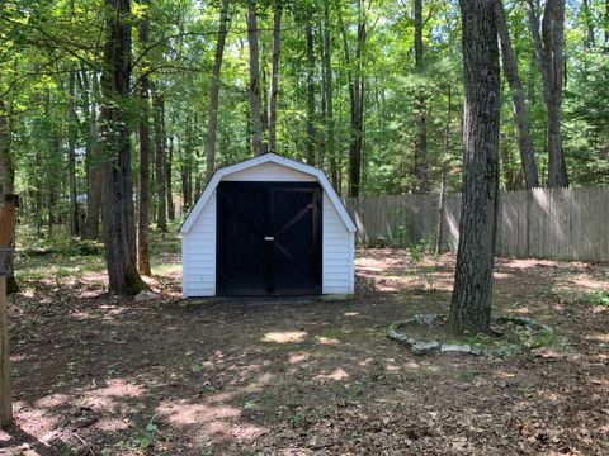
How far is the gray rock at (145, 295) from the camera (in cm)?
881.2
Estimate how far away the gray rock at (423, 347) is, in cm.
526.6
